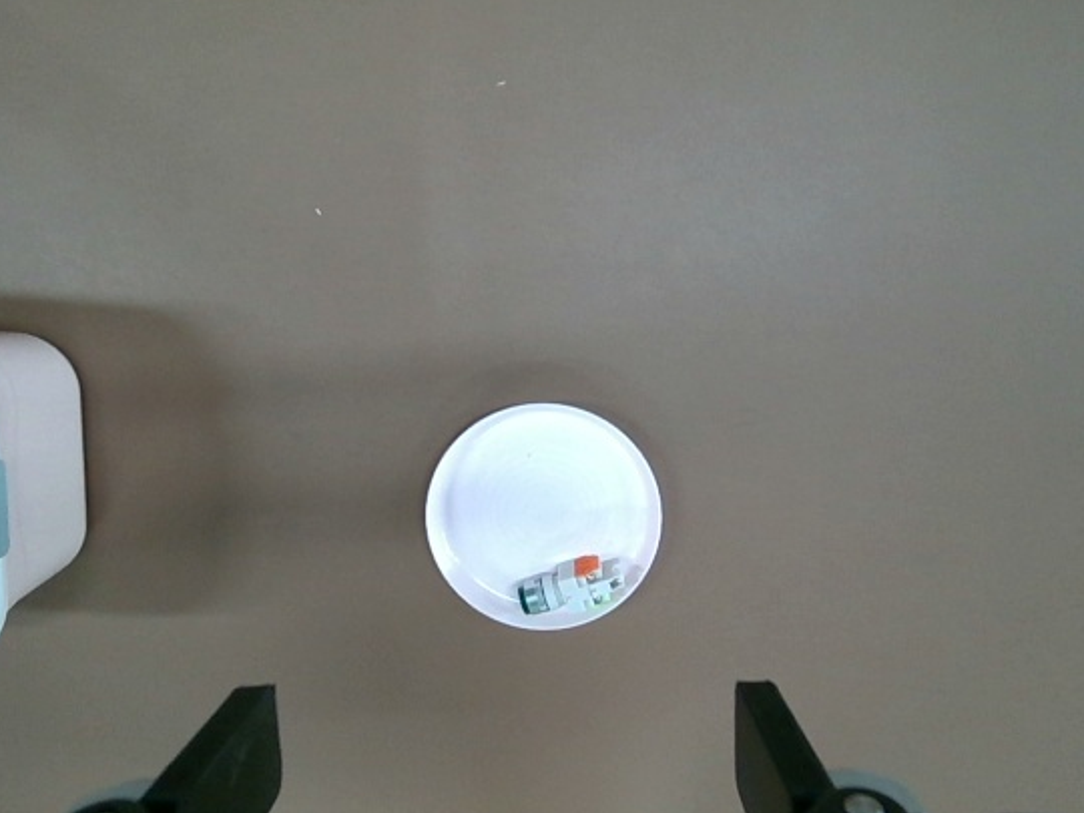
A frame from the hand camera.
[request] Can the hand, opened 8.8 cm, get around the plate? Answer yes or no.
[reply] No.
